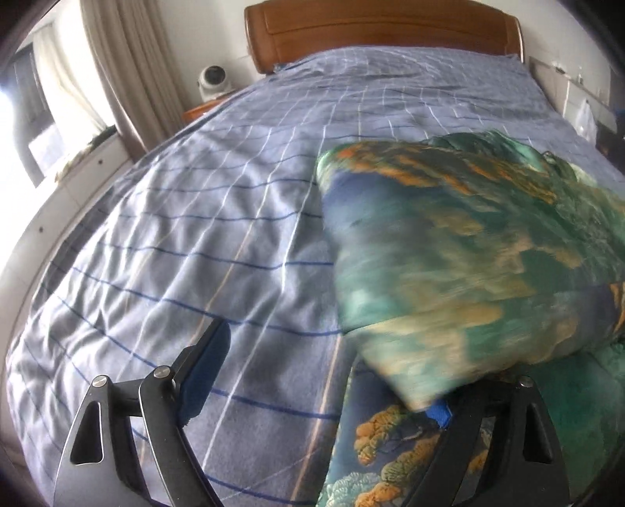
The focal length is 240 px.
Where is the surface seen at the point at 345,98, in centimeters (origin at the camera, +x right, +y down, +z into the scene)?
(8.3, -38.1, 48.1)

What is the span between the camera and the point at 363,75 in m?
0.69

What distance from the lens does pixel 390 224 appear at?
0.329 ft

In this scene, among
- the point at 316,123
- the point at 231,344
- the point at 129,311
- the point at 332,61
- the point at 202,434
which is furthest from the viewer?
the point at 332,61

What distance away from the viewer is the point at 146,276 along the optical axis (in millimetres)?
197

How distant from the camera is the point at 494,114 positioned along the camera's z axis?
1.307 feet

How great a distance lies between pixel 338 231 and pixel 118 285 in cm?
23.9

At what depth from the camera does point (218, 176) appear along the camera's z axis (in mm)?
293

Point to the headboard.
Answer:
[383,31]

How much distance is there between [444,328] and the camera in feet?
0.22

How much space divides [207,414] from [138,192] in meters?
0.37

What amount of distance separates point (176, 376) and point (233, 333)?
0.08 metres

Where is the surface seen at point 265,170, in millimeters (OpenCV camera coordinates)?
(-55, -107, 280)

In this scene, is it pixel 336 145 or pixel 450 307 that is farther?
pixel 336 145

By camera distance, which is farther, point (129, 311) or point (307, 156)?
point (307, 156)

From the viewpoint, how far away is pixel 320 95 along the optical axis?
0.52 m

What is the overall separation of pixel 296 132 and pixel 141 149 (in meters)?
1.64

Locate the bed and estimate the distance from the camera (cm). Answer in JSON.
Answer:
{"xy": [194, 218], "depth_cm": 24.1}

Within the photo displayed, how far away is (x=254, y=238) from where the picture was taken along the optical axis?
20.9cm
